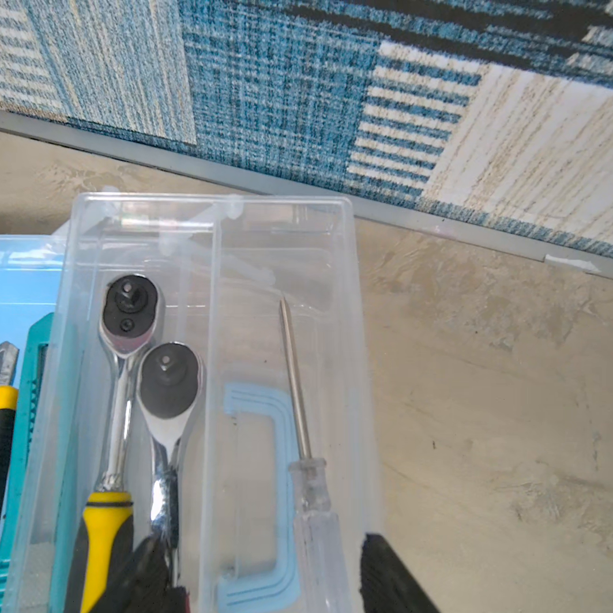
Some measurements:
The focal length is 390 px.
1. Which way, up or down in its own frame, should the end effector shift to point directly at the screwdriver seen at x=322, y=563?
down
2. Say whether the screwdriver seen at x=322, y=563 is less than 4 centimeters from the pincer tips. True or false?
false
